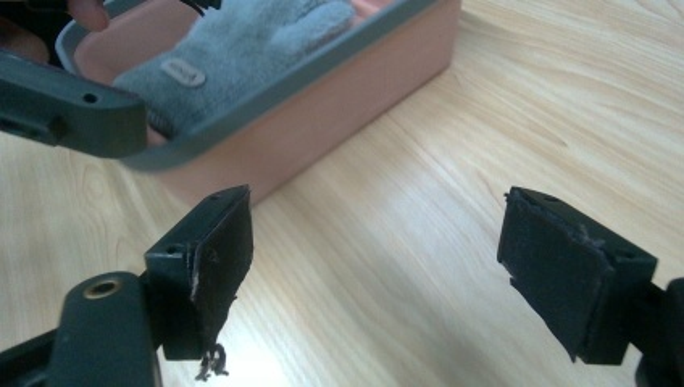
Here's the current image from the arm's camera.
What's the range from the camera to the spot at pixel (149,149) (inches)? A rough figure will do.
7 in
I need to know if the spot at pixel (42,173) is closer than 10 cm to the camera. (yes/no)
no
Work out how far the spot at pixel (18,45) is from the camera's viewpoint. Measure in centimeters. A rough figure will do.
13 cm
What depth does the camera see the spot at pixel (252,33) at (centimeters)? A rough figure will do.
26 cm
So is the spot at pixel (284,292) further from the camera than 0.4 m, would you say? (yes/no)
no
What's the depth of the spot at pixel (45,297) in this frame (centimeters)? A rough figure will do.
24 cm
